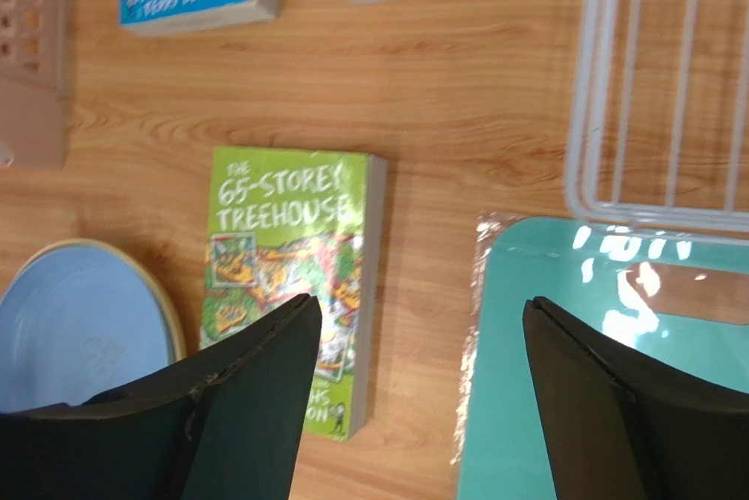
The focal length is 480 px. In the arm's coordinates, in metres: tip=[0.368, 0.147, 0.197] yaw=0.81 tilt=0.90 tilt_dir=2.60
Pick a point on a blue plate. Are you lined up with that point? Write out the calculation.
Blue plate: pixel (80, 338)
Where the gripper would land if lowered vertically: (493, 272)
Gap right in the image: about -0.356 m
Gap up in the image: about -0.060 m
Image right, in the arm's axes = (cos(yaw), sin(yaw)) = (cos(0.81), sin(0.81)) = (0.689, 0.724)
Image up, in the arm's axes = (-sin(yaw), cos(yaw)) = (-0.724, 0.689)
Move = gap right * image right + gap up * image up = -0.356 * (0.689, 0.724) + (-0.060) * (-0.724, 0.689) = (-0.202, -0.299) m
Goal = tip + move = (0.368, 0.147) + (-0.202, -0.299) = (0.166, -0.152) m
Length of the move = sqrt((-0.202)^2 + (-0.299)^2) = 0.361 m
Lined up (within 0.02 m)? 0.361 >= 0.02, so no
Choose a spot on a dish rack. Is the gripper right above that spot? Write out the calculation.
Dish rack: pixel (735, 131)
Where the gripper would land if lowered vertically: (493, 272)
Gap right in the image: about 0.142 m
Gap up in the image: about 0.084 m
Image right, in the arm's axes = (cos(yaw), sin(yaw)) = (cos(0.81), sin(0.81)) = (0.689, 0.724)
Image up, in the arm's axes = (-sin(yaw), cos(yaw)) = (-0.724, 0.689)
Move = gap right * image right + gap up * image up = 0.142 * (0.689, 0.724) + 0.084 * (-0.724, 0.689) = (0.037, 0.161) m
Goal = tip + move = (0.368, 0.147) + (0.037, 0.161) = (0.405, 0.308) m
Length of the move = sqrt(0.037^2 + 0.161^2) = 0.165 m
Lined up (within 0.02 m)? 0.165 >= 0.02, so no
